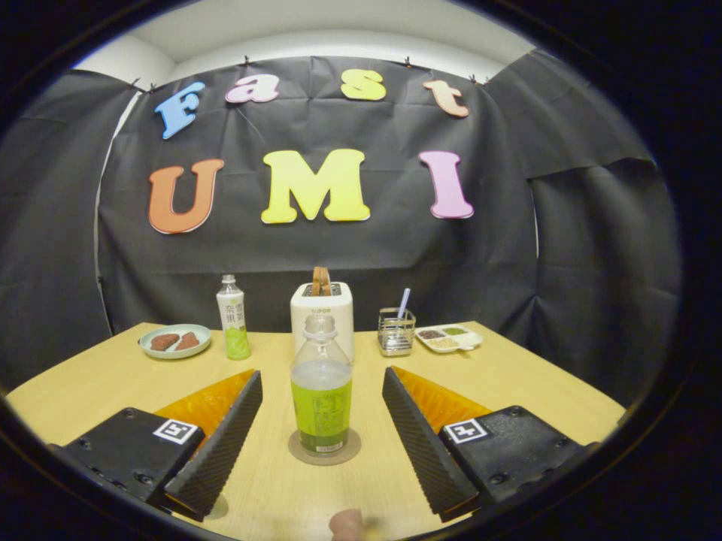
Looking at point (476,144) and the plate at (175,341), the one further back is point (476,144).
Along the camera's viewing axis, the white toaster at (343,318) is 43.3 cm out.
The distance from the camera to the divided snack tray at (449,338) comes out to 57.3 cm.
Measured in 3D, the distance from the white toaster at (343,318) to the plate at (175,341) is 44.6 cm.
